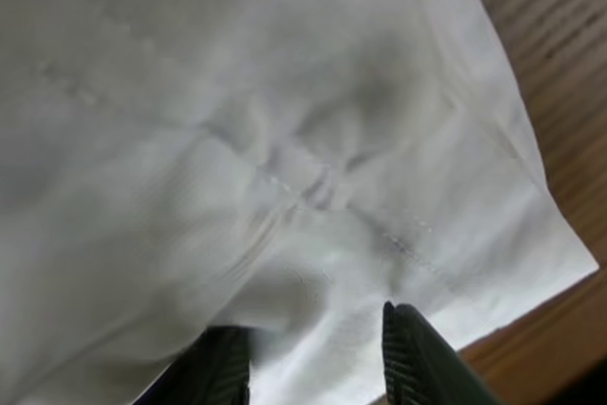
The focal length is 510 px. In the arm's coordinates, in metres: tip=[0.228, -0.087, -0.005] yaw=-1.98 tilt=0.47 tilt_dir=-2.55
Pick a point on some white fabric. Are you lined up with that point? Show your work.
White fabric: at (305, 102)
Going straight down, the gripper lands at: (316, 306)
Error right in the picture ~ 0.000 m
Error up in the picture ~ 0.045 m
Picture right, in the arm's axes = (cos(yaw), sin(yaw)) = (cos(-1.98), sin(-1.98)) = (-0.398, -0.917)
Picture up, in the arm's axes = (-sin(yaw), cos(yaw)) = (0.917, -0.398)
Move = error right * picture right + error up * picture up = 0.000 * (-0.398, -0.917) + 0.045 * (0.917, -0.398) = (0.041, -0.018) m
New position = tip + move = (0.228, -0.087) + (0.041, -0.018) = (0.269, -0.105) m
Distance to move = sqrt(0.041**2 + (-0.018)**2) = 0.045 m
Lined up (within 0.02 m)? 0.045 >= 0.02, so no
